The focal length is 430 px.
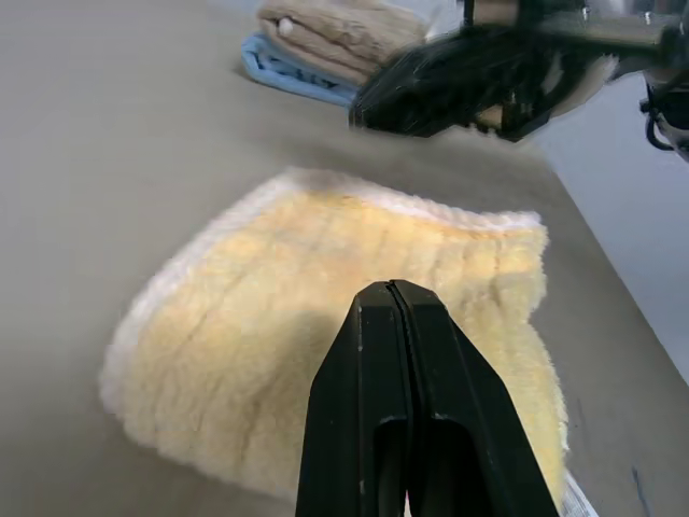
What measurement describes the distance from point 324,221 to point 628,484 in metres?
0.15

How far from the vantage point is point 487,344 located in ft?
0.43

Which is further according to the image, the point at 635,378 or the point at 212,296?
the point at 635,378

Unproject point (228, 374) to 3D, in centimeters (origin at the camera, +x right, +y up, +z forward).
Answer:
(-3.0, -2.9, 10.9)

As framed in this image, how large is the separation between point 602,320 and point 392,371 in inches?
8.40

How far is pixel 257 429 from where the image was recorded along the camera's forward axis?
101 millimetres

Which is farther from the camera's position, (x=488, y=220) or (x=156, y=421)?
(x=488, y=220)

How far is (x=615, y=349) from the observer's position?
0.701 ft

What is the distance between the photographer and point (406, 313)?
7.6 centimetres

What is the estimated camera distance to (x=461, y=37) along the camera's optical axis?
0.17m

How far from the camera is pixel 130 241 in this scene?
0.584 ft

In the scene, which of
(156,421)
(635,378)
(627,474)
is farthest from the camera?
(635,378)

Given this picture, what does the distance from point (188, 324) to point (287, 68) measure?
0.33 metres

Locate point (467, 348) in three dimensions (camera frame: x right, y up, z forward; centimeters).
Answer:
(2.0, -1.4, 6.9)

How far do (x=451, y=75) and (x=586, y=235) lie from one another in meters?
0.21

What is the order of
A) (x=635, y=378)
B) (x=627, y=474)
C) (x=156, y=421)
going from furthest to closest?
(x=635, y=378), (x=627, y=474), (x=156, y=421)

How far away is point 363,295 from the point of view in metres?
0.09

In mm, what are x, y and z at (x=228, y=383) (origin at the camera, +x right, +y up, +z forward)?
(-30, -31, 107)

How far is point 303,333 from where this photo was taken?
11.8cm

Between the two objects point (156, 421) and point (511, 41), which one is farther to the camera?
point (511, 41)

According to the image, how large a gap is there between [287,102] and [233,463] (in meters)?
0.33

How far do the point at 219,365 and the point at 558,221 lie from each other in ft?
0.95

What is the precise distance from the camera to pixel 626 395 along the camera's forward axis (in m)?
0.19
